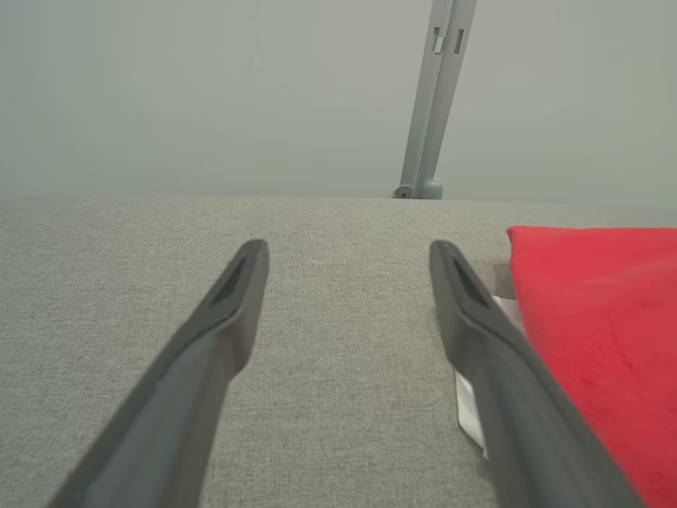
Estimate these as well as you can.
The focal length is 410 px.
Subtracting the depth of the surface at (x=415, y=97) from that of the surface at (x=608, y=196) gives 15 centimeters.
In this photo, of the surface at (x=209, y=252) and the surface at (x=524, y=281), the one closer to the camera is the surface at (x=524, y=281).
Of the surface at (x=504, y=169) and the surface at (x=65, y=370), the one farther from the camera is the surface at (x=504, y=169).
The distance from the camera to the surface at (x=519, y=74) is 64 centimeters.
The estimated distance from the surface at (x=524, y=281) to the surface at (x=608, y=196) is 70 centimeters.
